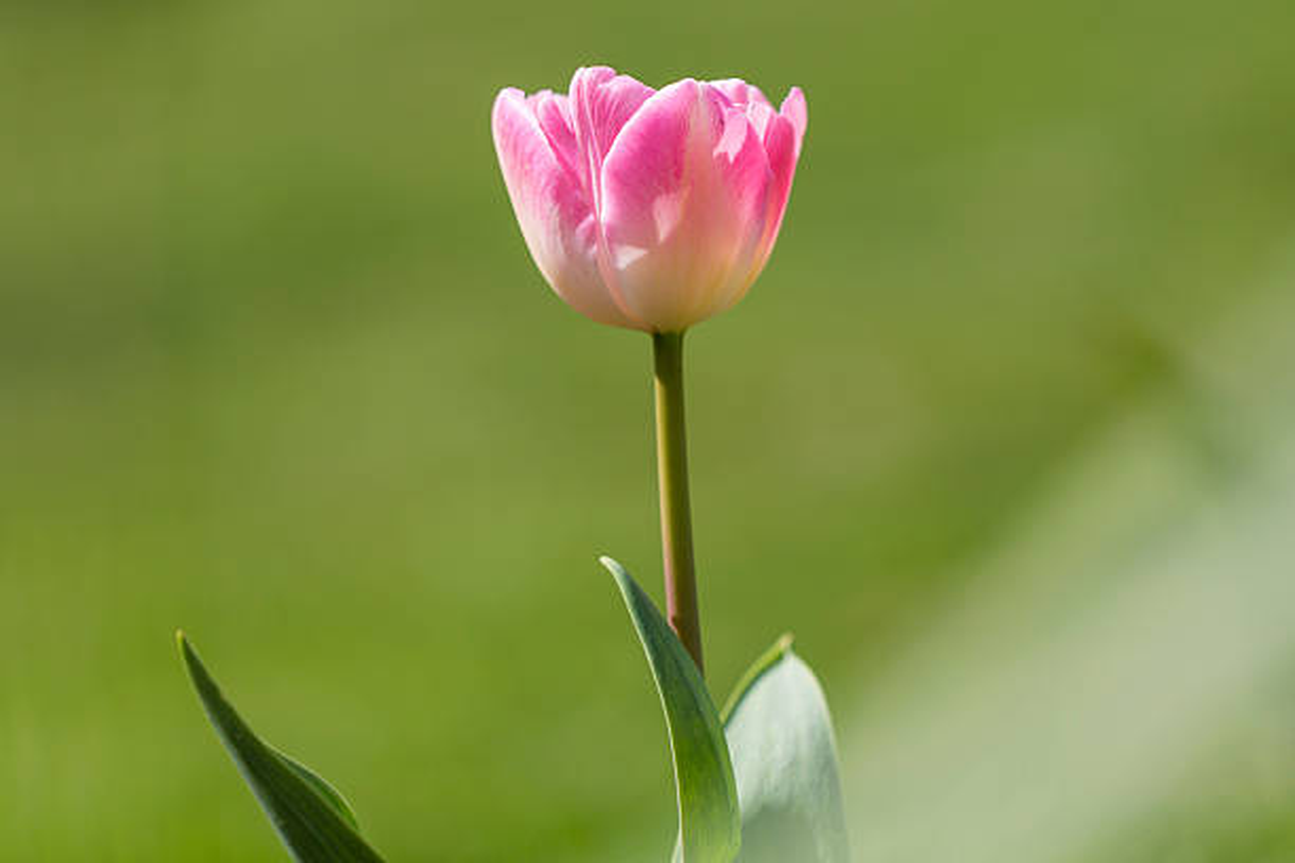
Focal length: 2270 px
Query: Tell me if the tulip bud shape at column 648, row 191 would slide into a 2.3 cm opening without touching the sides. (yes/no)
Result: No
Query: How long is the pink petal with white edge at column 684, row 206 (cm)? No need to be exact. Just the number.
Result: 5
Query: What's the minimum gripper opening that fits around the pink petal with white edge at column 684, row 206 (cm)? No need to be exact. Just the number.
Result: 3
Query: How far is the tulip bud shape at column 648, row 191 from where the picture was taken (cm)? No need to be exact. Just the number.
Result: 45
